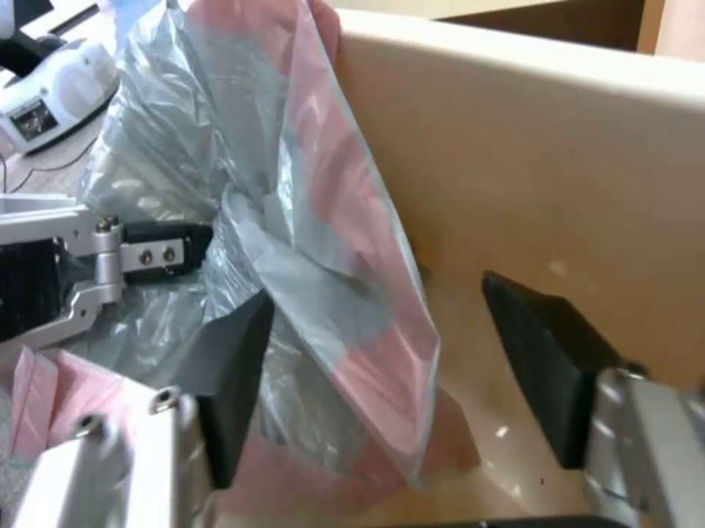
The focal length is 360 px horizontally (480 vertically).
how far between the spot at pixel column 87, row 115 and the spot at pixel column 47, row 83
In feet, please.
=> 0.5
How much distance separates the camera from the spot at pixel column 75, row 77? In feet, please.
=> 5.1
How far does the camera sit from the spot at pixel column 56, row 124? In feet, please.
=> 5.1
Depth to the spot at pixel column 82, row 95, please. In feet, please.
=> 5.2
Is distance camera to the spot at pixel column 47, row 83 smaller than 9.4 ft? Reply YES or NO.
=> YES
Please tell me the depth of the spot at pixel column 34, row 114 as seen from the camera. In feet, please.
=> 4.9
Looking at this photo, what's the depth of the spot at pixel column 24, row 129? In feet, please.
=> 5.0
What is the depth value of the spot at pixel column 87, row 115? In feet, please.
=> 5.2
